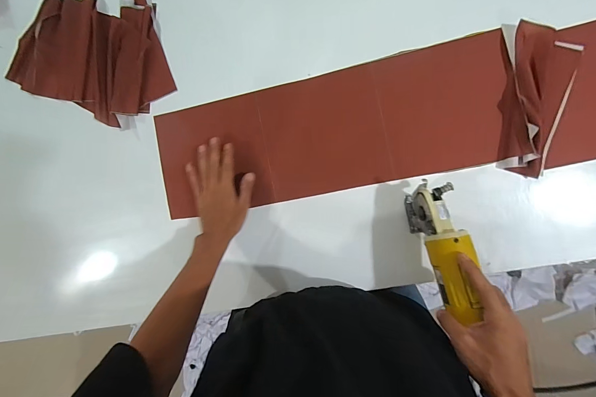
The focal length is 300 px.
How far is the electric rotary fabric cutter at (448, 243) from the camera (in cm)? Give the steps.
Edge pixels: (422, 181), (473, 324)
True span across the line of sight ≈ 22.8 cm
Apparent span = √((473 - 422)² + (324 - 181)²) = 152 px
Depth = focal length · true span / apparent span = 300 · 22.8 / 152 = 45.0 cm
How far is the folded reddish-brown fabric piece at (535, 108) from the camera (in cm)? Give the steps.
Edge pixels: (547, 25), (502, 169)
True span across the line of sight ≈ 23.8 cm
Apparent span = √((547 - 502)² + (169 - 25)²) = 151 px
Depth = focal length · true span / apparent span = 300 · 23.8 / 151 = 47.3 cm
